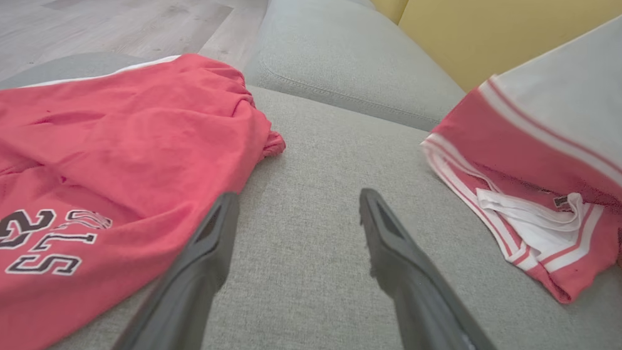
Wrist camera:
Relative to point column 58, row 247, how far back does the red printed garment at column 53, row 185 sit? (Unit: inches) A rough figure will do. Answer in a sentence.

The depth of the red printed garment at column 53, row 185 minus the depth of point column 58, row 247 comes out to 2 inches.

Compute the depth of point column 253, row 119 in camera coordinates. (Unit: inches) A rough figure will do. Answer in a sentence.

Point column 253, row 119 sits 9 inches from the camera.

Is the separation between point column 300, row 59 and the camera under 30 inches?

yes

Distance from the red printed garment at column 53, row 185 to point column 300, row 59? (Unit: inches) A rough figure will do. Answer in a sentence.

The real-world distance between point column 300, row 59 and the red printed garment at column 53, row 185 is approximately 20 inches.

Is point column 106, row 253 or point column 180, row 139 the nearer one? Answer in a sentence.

Measured from the camera, the closer of point column 106, row 253 and point column 180, row 139 is point column 106, row 253.

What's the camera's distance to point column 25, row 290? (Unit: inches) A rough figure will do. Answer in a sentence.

From where the picture was taken, point column 25, row 290 is about 5 inches away.

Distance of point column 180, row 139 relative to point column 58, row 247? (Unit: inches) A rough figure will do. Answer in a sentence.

The direct distance between point column 58, row 247 and point column 180, row 139 works out to 4 inches.

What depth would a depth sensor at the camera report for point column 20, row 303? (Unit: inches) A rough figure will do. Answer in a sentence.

Point column 20, row 303 is at a depth of 5 inches.

